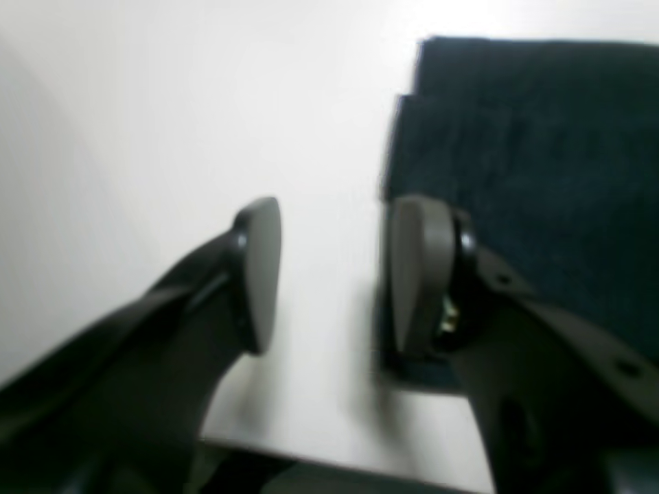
Q1. Which one is less deep in the scene, the spot at pixel <574, 278> or the spot at pixel <117, 47>?
A1. The spot at pixel <574, 278>.

Q2. How far is the shirt at <584, 206> from where the picture was taken, in inches?
A2. Approx. 5.3 in.

Q3. Which one is closer up, the spot at pixel <119, 422> or the spot at pixel <480, 368>?
A3. The spot at pixel <119, 422>.

Q4. Which of the spot at pixel <528, 431> and the spot at pixel <500, 205> is at the greater distance from the camera?
A4. The spot at pixel <500, 205>.

Q5. Estimate the true distance between the spot at pixel <117, 47> and the shirt at <584, 206>. In inches, please.
A5. Approx. 8.5 in.

Q6. How far is the spot at pixel <283, 162> from me, looking through this camera, in inches?
A6. Approx. 6.3 in.

Q7. How far do you reckon the spot at pixel <480, 368> is from the spot at pixel <500, 205>, in inches?
A7. Approx. 3.1 in.

